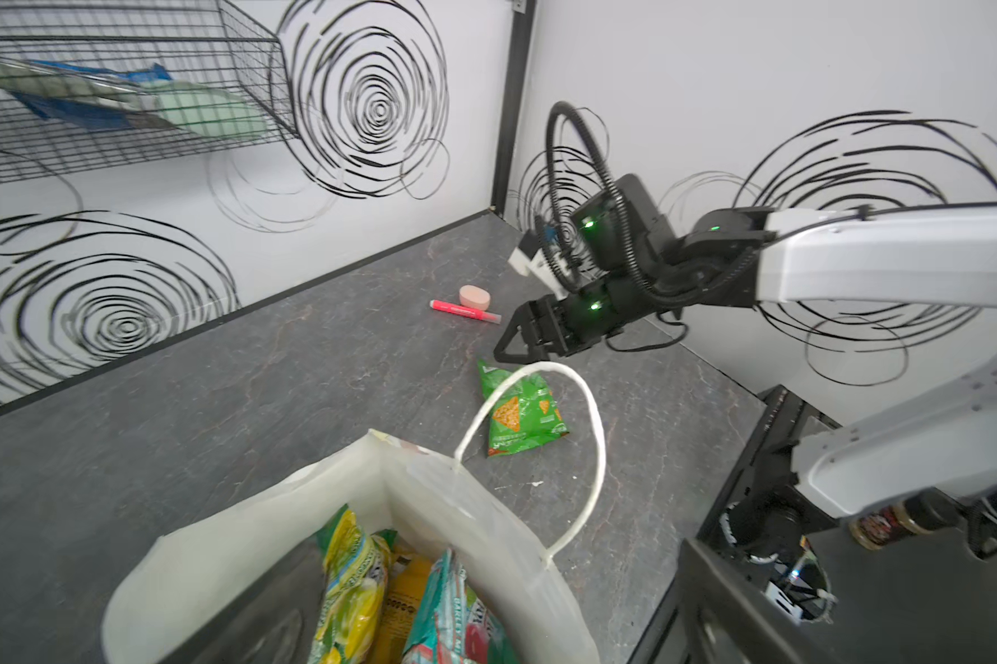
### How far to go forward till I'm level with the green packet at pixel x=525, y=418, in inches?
14.1 in

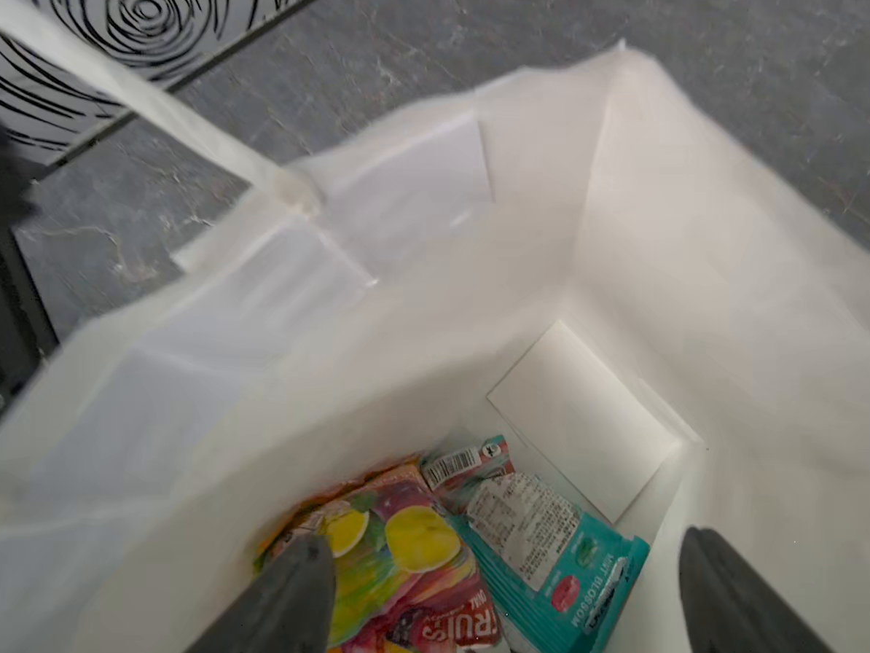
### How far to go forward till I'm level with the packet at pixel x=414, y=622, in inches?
2.4 in

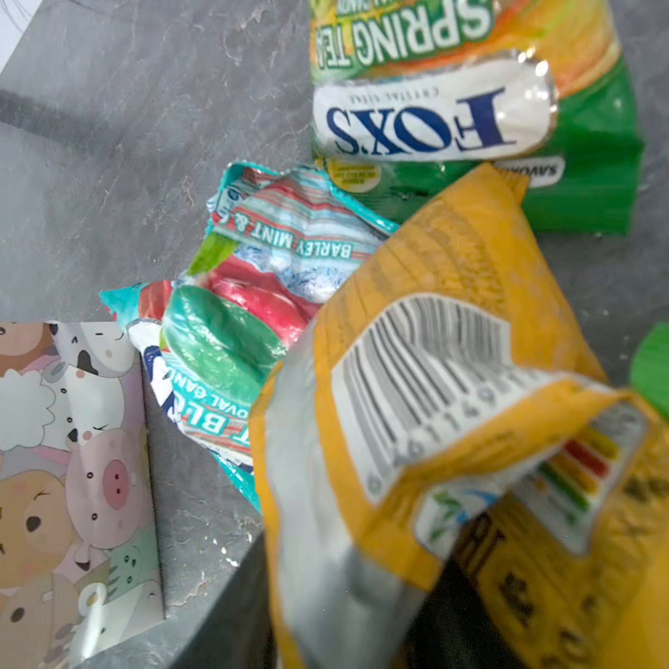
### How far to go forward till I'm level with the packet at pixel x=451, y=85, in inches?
2.5 in

